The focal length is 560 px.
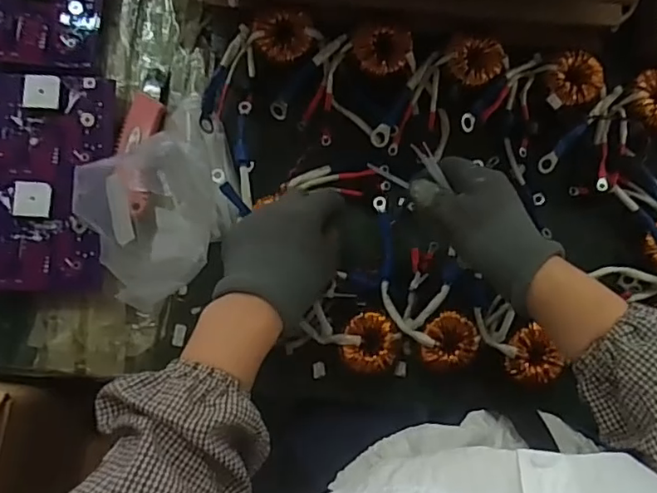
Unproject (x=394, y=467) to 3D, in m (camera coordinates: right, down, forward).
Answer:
(0.035, 0.115, 0.290)

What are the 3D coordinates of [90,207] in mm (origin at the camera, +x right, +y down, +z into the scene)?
(-193, -32, 470)

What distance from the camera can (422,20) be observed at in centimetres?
52.4

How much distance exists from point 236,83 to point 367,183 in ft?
0.522

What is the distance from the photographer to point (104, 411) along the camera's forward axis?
371mm

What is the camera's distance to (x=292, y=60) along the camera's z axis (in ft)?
1.741

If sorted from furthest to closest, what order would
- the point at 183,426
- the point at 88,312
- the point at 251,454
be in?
the point at 88,312 → the point at 251,454 → the point at 183,426

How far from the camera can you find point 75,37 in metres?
0.544

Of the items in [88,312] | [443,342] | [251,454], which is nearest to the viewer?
[251,454]

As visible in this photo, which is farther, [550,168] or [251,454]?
[550,168]

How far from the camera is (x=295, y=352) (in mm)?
524

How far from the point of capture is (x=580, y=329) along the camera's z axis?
0.344 metres

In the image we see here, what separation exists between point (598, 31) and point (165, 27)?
1.397 ft

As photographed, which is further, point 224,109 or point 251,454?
point 224,109

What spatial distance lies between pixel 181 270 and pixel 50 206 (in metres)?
0.184

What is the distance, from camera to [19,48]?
544mm

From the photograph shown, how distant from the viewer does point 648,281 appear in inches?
19.73

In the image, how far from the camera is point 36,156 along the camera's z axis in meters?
0.533

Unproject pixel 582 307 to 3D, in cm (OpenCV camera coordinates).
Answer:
(16.2, 3.9, 34.5)

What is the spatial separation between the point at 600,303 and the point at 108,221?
15.19 inches

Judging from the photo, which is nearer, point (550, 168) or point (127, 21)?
point (550, 168)

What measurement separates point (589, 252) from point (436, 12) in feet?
0.923
